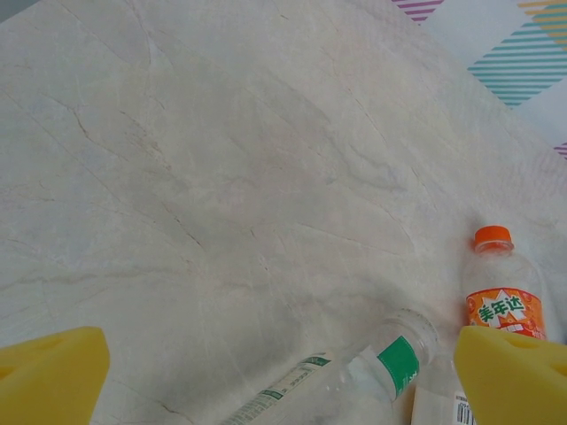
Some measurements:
- How far away from the viewer does point x=81, y=13 sit?
A: 824 mm
B: 144 mm
C: 460 mm
D: 257 mm
- D: 257 mm
- How far would I have to move to get from point x=81, y=13 to the orange-capped bottle near x=503, y=297 in a straight line?
A: 1818 mm
B: 849 mm
C: 397 mm
D: 185 mm
- C: 397 mm
- Give me the range from the camera to point x=545, y=157.
A: 307 mm
B: 696 mm
C: 462 mm
- C: 462 mm
